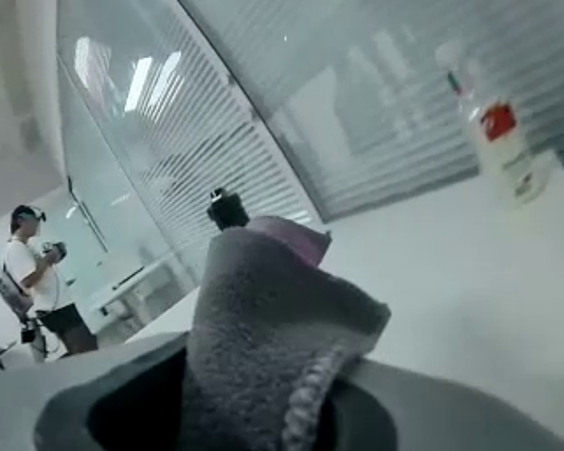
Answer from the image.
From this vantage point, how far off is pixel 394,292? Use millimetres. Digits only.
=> 310
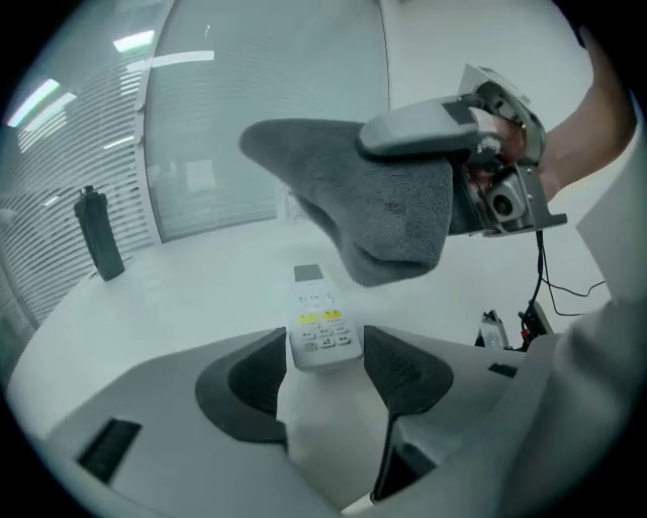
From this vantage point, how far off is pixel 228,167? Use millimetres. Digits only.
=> 410
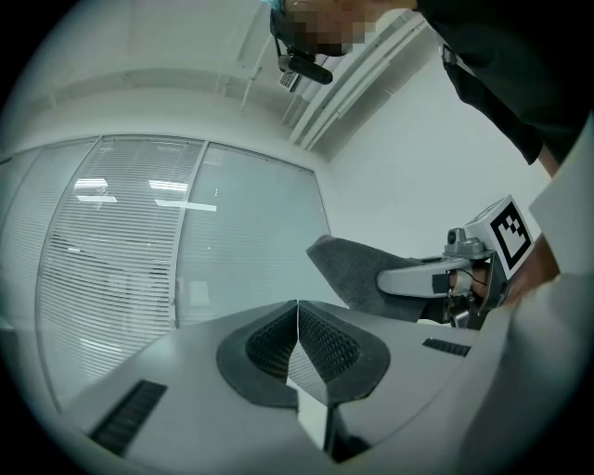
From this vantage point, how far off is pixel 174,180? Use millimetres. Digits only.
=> 712
